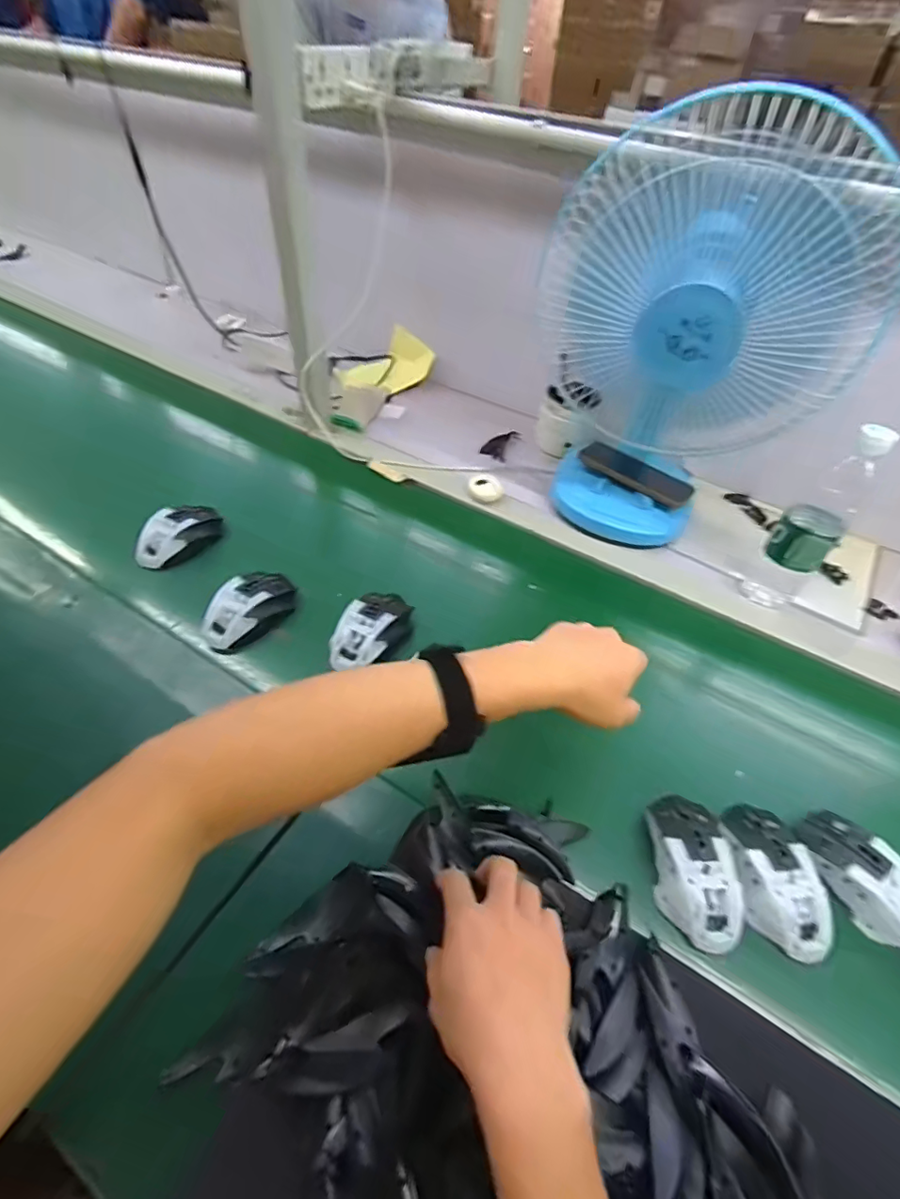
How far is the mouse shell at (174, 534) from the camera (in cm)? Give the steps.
Edges: (134, 561), (218, 513)
Real span ≈ 12.2 cm
Apparent span = √((218 − 134)² + (561 − 513)²) = 97 px
Focal length ≈ 520 px
Depth = focal length × real span / apparent span = 520 × 12.2 / 97 = 65.4 cm
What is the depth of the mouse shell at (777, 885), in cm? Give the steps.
Edges: (759, 808), (802, 964)
Real span ≈ 13.5 cm
Apparent span = √((802 − 759)² + (964 − 808)²) = 162 px
Depth = focal length × real span / apparent span = 520 × 13.5 / 162 = 43.3 cm
